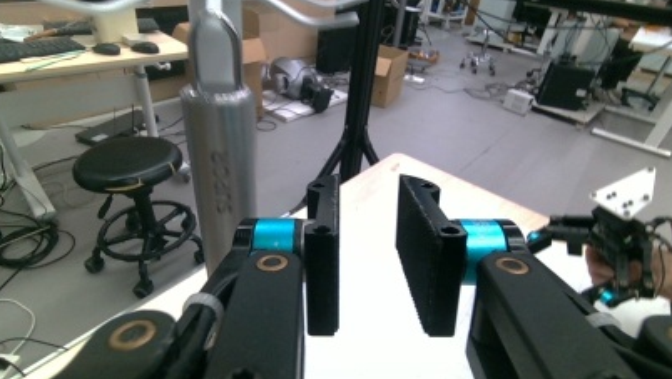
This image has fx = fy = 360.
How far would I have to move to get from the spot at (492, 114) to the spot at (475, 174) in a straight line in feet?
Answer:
about 4 ft
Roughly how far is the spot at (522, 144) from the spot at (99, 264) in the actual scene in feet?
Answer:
about 8 ft
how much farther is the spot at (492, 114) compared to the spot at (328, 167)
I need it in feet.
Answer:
about 4 ft
